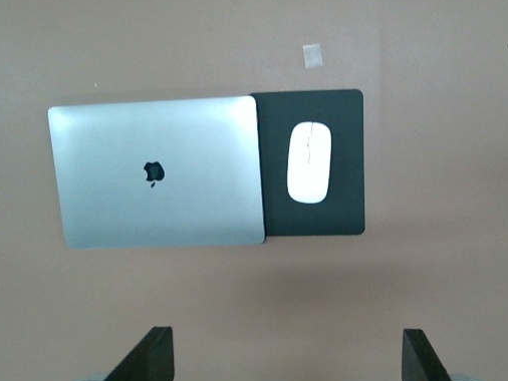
**Question:** Where is the white mouse near (311, 140) left-right relative to the gripper fingers, and how far?
**Answer:** 0.7 cm to the right

**Question:** How far does the hand need to go straight ahead to be even with the white mouse near (311, 140)?
**Answer:** approximately 38.9 cm

